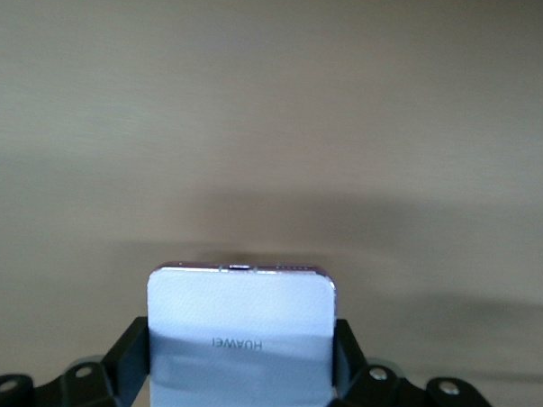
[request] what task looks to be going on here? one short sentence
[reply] The gripper is picking up or placing a phone.
[request] What's the camera's distance to the point at (140, 358)?
[reply] About 13.6 centimetres
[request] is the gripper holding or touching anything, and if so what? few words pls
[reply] a Huawei phone
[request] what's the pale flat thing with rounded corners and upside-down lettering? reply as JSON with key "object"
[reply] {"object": "phone"}
[request] how far between the phone near (240, 333) and the point at (240, 288)
[reply] About 1.8 centimetres
